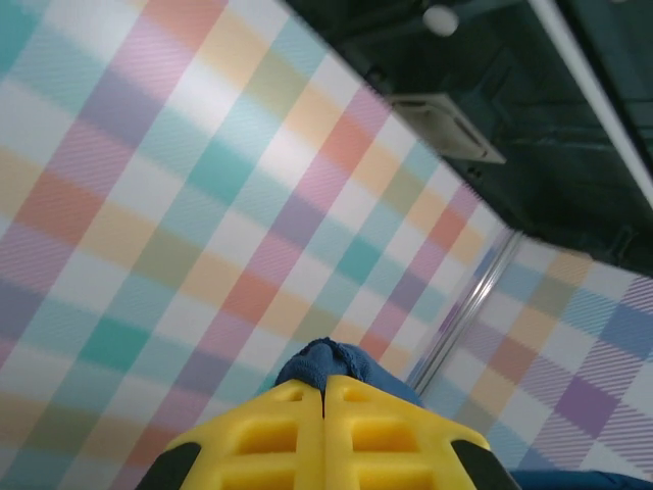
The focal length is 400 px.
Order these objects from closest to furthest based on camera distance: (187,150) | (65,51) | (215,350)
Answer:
1. (65,51)
2. (187,150)
3. (215,350)

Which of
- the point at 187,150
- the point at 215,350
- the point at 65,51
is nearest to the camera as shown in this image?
the point at 65,51

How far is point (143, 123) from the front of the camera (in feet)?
1.995

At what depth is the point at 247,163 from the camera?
69.7cm

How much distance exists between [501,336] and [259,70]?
2.621ft

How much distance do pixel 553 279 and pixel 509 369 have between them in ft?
0.766

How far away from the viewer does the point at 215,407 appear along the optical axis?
32.15 inches

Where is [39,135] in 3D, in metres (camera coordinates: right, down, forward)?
(-0.394, -0.156, 0.555)

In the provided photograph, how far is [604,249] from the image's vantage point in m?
3.983

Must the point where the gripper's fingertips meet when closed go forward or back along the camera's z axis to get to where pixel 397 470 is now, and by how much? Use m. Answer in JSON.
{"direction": "back", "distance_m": 0.035}

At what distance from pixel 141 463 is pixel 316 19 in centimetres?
366.5

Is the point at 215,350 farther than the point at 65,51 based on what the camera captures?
Yes

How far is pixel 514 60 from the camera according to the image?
283.0cm

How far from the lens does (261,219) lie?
2.427 ft

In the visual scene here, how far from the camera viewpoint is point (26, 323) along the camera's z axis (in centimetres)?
61.6

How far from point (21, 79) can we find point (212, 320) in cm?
47.0

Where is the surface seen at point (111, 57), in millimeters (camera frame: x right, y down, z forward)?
(-298, -269, 566)

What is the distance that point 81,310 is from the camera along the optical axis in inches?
25.48

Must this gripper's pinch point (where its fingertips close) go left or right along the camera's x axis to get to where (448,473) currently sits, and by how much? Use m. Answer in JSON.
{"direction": "right", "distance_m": 0.017}

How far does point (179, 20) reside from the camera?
0.588 m

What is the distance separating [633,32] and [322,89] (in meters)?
2.323

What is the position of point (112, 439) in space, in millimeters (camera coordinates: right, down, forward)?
(-386, 358, 736)

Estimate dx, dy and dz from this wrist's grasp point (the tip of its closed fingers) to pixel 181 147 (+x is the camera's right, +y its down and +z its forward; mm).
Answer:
(-225, -194, 549)

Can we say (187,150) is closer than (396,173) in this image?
Yes

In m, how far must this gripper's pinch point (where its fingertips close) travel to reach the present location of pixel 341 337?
0.835

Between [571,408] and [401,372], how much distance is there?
380mm

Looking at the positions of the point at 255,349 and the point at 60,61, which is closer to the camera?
the point at 60,61
